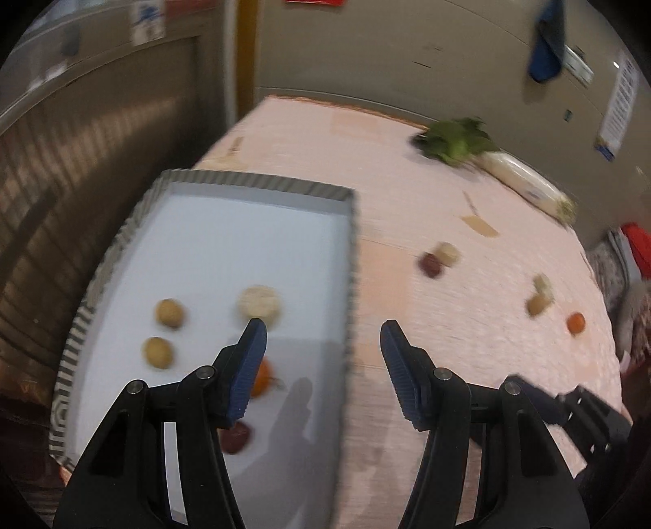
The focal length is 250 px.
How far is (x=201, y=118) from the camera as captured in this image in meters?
0.475

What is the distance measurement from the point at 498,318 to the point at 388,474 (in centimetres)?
20.1

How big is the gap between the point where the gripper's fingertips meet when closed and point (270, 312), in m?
0.062

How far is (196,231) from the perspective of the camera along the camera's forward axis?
238mm

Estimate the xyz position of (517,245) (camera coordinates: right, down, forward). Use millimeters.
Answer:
(315, -33, 312)

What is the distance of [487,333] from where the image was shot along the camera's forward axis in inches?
8.51

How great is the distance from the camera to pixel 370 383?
0.179 meters

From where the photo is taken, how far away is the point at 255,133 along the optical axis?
379mm

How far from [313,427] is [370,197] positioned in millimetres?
265

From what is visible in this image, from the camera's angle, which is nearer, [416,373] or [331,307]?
[416,373]

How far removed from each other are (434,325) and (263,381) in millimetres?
161

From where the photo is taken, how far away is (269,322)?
0.185 meters

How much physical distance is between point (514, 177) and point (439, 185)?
0.226 meters

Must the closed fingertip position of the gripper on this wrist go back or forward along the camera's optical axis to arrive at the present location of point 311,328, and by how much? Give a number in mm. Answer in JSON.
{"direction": "forward", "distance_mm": 69}

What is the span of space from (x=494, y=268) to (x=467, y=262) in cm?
5.0

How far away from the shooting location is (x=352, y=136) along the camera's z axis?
0.411m

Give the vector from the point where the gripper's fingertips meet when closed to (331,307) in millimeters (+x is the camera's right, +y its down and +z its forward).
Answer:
(9, 1, 82)

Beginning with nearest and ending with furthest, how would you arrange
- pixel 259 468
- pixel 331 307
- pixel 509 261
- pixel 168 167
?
pixel 259 468 < pixel 331 307 < pixel 509 261 < pixel 168 167

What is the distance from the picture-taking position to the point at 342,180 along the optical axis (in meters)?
0.322

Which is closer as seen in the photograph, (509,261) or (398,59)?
(509,261)

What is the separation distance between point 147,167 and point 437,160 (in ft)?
1.805

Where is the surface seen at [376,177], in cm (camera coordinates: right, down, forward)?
(7.9, -12.8, 34.0)

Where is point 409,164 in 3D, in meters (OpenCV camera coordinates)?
(0.150, -0.174, 0.384)

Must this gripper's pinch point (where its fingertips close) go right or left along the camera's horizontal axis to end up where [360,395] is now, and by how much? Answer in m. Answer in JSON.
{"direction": "right", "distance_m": 0.030}

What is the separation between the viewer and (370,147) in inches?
15.49

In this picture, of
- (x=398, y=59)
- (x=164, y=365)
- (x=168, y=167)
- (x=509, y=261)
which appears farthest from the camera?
(x=398, y=59)

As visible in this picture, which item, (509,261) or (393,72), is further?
(393,72)
